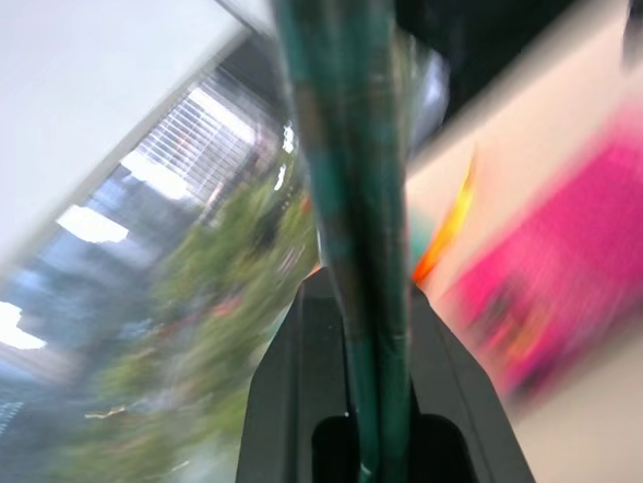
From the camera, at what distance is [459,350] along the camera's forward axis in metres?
0.073

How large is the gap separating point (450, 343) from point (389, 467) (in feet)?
0.073

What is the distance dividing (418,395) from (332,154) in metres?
0.042

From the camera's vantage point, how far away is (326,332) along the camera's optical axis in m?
0.068

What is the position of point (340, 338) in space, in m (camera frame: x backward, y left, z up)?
(-0.067, -0.003, -0.015)

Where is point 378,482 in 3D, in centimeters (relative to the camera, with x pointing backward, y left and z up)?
(-6.6, -0.9, -3.7)

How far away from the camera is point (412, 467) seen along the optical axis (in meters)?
0.063

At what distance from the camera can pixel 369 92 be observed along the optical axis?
0.247 feet

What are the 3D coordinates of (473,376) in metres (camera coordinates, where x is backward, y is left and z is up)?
(-0.069, -0.024, -0.022)

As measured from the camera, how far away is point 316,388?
2.39 inches

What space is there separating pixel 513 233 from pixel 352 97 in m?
0.352

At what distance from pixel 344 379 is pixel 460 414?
0.057 feet

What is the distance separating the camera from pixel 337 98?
0.077m

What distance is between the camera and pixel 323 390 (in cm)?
6.0

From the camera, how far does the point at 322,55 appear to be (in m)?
0.076

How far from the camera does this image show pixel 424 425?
6.0 cm
